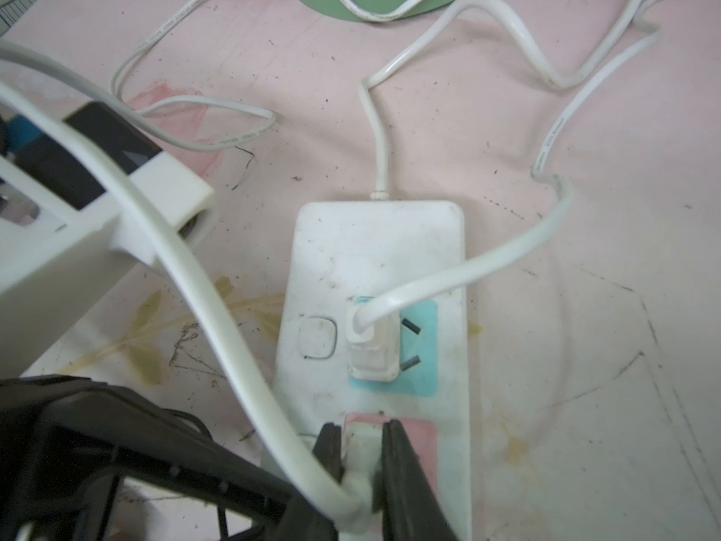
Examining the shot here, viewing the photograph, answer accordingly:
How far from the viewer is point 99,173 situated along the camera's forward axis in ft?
0.268

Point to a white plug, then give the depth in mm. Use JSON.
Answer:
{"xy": [365, 452], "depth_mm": 79}

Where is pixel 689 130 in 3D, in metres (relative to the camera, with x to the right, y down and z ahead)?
(0.175, -0.069, 0.162)

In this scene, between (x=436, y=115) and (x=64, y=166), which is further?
(x=436, y=115)

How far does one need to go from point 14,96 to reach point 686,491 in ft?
0.865

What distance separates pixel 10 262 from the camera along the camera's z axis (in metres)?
0.077

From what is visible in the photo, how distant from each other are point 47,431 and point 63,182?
0.202 feet

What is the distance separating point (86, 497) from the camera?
0.245 feet

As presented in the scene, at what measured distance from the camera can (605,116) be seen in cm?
17.1

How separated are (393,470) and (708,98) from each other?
0.243 meters

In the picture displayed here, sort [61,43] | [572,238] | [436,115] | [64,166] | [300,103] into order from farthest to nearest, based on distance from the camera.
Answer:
[61,43] → [300,103] → [436,115] → [572,238] → [64,166]

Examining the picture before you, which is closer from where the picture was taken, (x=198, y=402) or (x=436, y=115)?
(x=198, y=402)

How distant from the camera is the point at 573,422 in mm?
132

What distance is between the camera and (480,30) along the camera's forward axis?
0.202 m

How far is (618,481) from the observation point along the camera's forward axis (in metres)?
0.124

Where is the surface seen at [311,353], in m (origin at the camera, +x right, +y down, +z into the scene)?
(-0.021, 0.032, 0.127)

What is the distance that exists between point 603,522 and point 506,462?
0.039 m

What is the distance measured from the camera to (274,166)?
195mm
